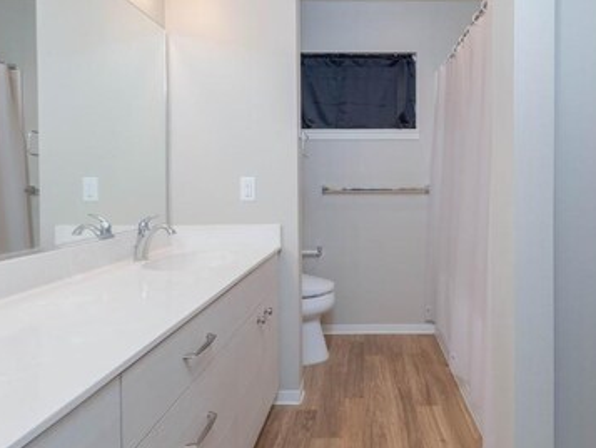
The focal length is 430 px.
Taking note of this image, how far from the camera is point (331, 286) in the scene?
262cm

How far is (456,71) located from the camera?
2.11 m

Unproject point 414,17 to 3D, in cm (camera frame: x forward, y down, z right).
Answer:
(293, -145, 84)

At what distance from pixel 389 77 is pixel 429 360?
1943 millimetres

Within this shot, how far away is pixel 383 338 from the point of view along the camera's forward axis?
2.99 metres

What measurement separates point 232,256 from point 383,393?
3.50ft

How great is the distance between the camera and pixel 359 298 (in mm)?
3106

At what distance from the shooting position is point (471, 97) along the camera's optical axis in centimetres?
180

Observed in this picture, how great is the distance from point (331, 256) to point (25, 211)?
2015 millimetres

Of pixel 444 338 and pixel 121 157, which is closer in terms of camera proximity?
pixel 121 157

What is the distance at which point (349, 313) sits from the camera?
312 centimetres

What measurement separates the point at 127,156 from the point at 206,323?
3.43 feet

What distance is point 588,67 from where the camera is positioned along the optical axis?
1.13m

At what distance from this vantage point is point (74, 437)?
673 mm

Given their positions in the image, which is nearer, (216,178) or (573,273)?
(573,273)

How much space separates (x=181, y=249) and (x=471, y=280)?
1.35 meters

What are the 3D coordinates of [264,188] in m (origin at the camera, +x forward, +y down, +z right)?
(2.18, -0.18, -0.14)

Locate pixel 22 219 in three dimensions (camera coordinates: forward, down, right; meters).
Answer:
(1.39, -0.01, -0.74)

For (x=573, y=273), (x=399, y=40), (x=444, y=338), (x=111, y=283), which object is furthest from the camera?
(x=399, y=40)

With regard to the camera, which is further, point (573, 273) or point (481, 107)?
point (481, 107)

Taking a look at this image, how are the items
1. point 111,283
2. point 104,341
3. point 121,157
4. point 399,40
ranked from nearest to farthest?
1. point 104,341
2. point 111,283
3. point 121,157
4. point 399,40

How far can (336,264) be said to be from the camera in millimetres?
3120

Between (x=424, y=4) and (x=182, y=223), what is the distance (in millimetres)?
2204
